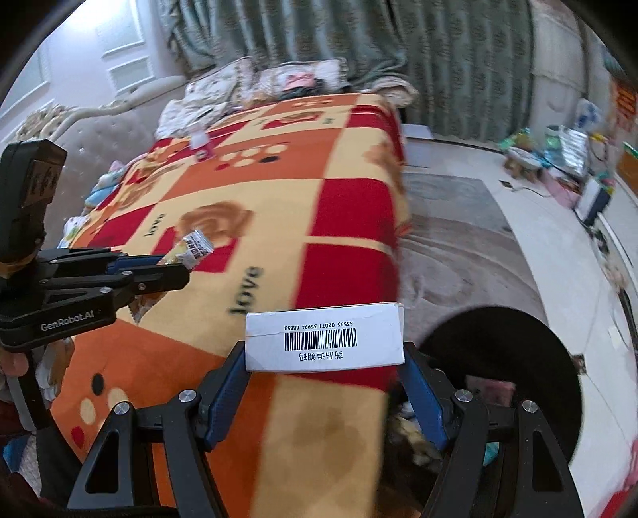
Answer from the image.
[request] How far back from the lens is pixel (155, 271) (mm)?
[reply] approx. 128mm
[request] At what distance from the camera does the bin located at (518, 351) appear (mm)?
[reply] approx. 192mm
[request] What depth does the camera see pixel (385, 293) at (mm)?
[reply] approx. 209mm
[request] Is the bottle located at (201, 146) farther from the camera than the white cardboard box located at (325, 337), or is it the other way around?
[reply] the bottle
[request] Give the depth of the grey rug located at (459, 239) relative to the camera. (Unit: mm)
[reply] approx. 866mm
